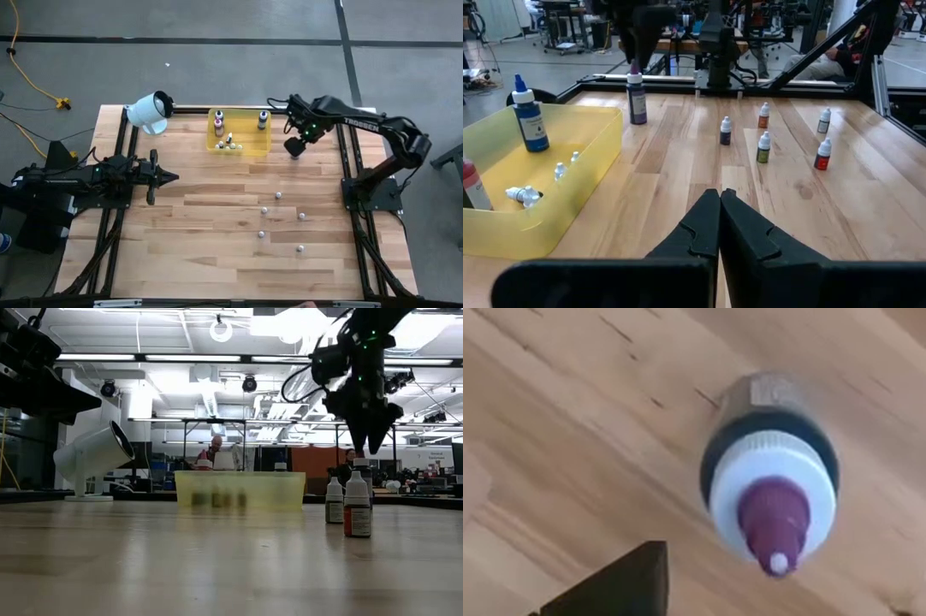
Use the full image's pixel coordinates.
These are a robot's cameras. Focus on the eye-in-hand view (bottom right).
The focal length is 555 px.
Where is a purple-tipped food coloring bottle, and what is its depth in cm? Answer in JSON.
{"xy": [771, 486], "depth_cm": 11.3}
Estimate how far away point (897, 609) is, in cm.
23.9
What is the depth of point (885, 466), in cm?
22.0
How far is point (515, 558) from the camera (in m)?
0.241
